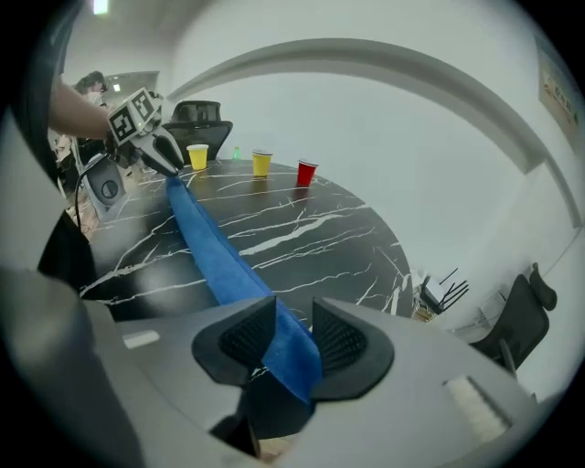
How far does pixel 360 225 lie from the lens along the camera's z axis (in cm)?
35.0

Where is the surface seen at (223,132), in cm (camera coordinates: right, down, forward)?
(-53.5, -73.2, 82.2)

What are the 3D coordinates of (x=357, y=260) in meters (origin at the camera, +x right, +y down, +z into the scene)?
(0.117, 0.057, 0.244)

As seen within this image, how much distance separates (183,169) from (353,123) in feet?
2.893

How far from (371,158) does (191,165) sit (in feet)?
2.954

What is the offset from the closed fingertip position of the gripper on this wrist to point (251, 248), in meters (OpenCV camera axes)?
(-0.063, -0.025, 0.107)

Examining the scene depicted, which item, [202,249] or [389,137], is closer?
[202,249]

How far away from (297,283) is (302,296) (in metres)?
0.019

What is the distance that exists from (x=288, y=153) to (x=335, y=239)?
3.046 ft

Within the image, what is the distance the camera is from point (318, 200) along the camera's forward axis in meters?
0.406

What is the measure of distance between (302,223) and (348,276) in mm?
144

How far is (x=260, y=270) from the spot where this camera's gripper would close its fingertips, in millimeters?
91

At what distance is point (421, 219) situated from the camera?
0.656m

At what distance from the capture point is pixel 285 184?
45.4 cm

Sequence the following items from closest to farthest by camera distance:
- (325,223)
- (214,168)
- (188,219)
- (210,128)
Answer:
(188,219) → (325,223) → (214,168) → (210,128)

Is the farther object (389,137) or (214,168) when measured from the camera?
(389,137)

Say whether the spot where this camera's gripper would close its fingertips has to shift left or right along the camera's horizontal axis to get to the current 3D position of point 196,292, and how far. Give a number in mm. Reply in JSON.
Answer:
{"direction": "left", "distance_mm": 113}

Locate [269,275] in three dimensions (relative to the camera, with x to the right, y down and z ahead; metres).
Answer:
(-0.037, 0.062, 0.183)

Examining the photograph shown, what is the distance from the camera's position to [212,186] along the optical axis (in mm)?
344

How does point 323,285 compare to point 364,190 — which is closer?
point 323,285

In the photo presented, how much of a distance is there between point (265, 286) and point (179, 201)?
0.263 metres

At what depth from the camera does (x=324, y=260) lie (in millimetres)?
227

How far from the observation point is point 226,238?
0.706 ft

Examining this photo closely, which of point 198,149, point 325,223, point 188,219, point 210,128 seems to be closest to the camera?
point 188,219

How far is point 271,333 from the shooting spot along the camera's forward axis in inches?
3.84

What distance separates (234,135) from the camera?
1188 mm

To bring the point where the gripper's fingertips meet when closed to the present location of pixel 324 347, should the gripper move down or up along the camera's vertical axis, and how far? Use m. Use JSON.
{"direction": "down", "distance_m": 0.033}
